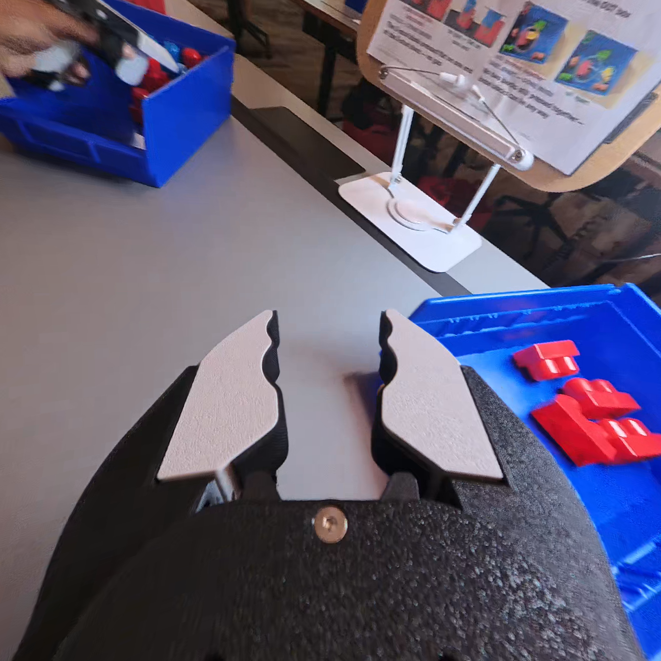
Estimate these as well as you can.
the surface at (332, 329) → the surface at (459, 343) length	13.7 cm
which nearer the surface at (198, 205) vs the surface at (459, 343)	The surface at (459, 343)
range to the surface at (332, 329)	31.2 cm
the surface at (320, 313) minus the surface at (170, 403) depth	24.1 cm
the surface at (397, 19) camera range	32.0 cm
